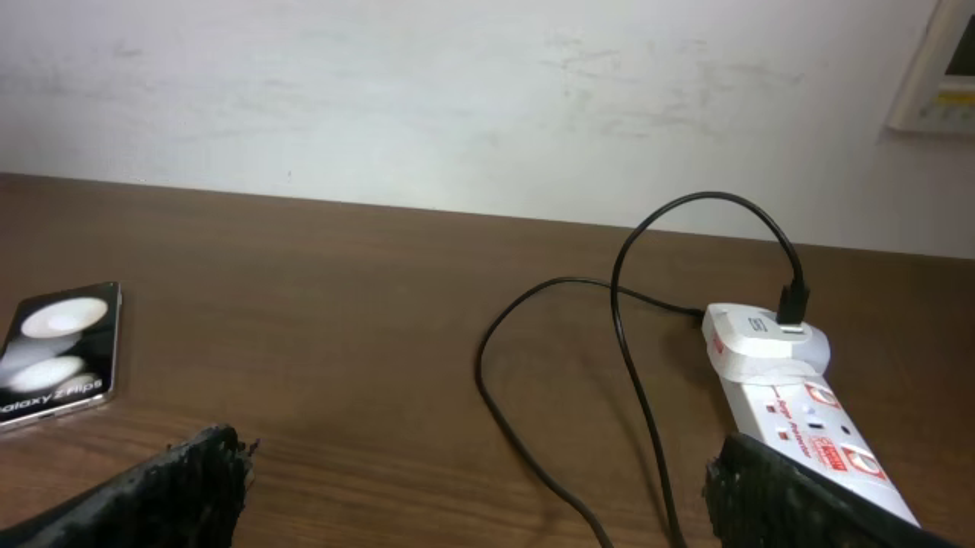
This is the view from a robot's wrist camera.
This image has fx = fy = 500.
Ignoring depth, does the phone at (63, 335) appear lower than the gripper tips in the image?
no
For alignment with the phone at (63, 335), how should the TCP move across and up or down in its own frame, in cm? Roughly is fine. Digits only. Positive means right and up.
-33, -13
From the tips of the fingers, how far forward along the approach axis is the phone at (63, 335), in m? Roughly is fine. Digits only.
0.25
